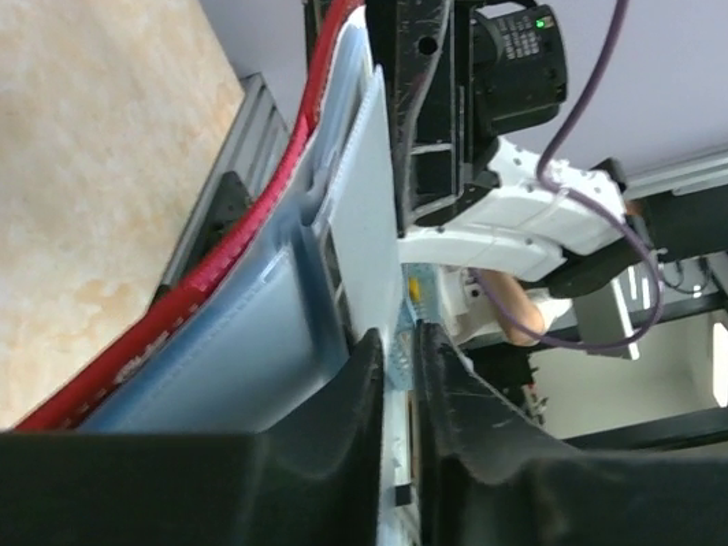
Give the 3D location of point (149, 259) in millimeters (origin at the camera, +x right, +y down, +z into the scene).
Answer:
(-148, -10, 422)

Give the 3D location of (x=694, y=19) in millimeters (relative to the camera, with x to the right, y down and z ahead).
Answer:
(383, -294, 648)

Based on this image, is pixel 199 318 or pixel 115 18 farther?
pixel 115 18

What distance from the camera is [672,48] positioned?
0.67 meters

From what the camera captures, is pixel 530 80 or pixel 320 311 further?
pixel 530 80

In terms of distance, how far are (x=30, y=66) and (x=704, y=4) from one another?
0.67m

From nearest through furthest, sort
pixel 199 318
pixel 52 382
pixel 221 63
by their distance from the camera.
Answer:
pixel 199 318, pixel 52 382, pixel 221 63

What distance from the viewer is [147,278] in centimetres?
41.4

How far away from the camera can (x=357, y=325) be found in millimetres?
154

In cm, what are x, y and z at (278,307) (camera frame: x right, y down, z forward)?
(-1.6, 0.7, 11.5)

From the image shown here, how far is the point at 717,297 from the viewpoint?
14.606 ft

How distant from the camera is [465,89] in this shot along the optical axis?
10.47 inches

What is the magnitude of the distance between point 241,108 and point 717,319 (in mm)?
4859

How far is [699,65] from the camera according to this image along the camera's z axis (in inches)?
27.00

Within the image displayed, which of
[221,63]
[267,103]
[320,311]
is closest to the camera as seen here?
[320,311]

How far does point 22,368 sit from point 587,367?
18.660 ft

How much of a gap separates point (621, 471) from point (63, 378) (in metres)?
0.34

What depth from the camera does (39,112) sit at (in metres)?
0.35

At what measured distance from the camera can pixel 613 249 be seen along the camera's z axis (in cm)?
51.4

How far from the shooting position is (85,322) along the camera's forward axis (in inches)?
13.72

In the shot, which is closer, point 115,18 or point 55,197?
point 55,197

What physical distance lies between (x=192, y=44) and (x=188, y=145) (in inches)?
4.82

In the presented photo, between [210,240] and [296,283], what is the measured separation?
386 millimetres
